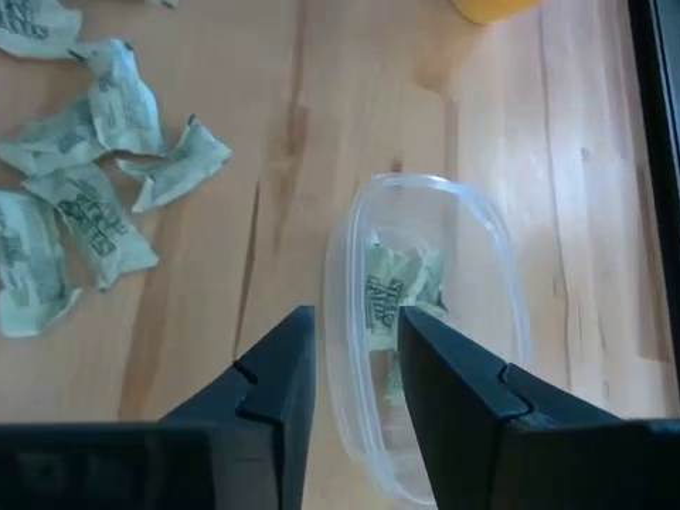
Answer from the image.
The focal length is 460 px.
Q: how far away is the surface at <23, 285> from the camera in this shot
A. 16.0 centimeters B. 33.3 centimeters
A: A
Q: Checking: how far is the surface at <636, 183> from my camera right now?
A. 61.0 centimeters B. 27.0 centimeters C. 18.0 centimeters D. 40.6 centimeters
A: D
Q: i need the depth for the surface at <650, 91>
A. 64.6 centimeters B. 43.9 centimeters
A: B
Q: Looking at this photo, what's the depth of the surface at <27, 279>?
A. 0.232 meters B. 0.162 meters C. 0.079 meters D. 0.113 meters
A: B
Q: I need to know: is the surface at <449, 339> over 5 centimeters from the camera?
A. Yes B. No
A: A
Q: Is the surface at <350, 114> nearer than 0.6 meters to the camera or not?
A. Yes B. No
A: A
